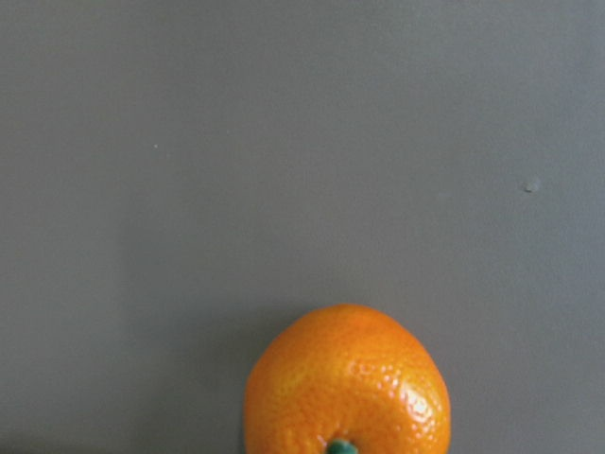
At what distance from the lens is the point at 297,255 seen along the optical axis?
18.6 centimetres

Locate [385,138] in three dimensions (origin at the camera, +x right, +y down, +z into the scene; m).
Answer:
(0.034, -0.036, 0.181)

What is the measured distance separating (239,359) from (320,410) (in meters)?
0.067

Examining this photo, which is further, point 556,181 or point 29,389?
point 29,389

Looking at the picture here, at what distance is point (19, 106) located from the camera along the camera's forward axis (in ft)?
0.635

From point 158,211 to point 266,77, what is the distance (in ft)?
0.243

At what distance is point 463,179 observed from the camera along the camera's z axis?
18.0cm

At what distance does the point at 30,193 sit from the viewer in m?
0.195

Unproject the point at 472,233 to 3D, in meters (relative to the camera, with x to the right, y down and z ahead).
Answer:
(0.069, 0.003, 0.180)

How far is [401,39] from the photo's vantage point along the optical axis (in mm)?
180

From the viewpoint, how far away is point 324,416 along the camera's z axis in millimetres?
131

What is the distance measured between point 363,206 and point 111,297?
11.8 centimetres

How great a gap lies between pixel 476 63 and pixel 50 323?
0.706ft

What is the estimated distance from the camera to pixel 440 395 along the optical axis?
14.2 centimetres

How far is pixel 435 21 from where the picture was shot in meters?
0.178

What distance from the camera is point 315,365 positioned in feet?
0.446

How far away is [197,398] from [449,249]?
126mm

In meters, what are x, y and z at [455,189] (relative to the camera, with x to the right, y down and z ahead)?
(0.062, -0.015, 0.180)

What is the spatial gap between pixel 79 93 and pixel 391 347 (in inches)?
6.59
